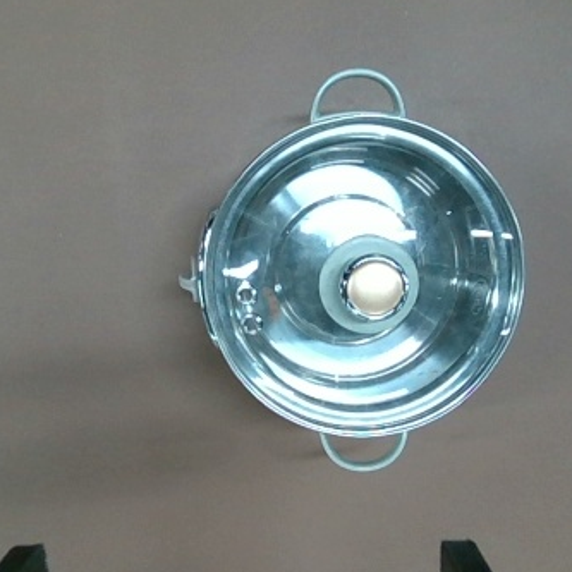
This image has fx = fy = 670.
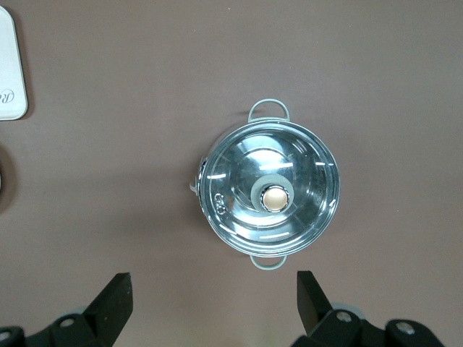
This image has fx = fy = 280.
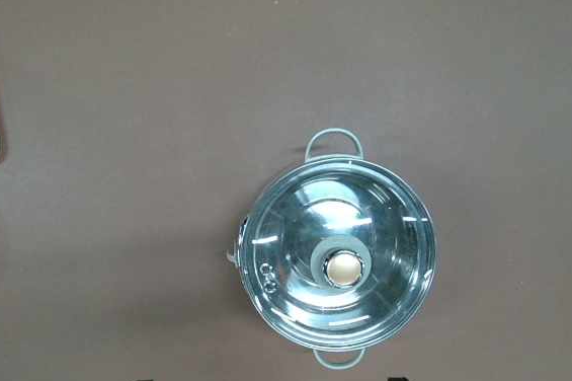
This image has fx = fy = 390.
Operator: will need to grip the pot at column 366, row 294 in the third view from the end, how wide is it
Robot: roughly 9.4 inches
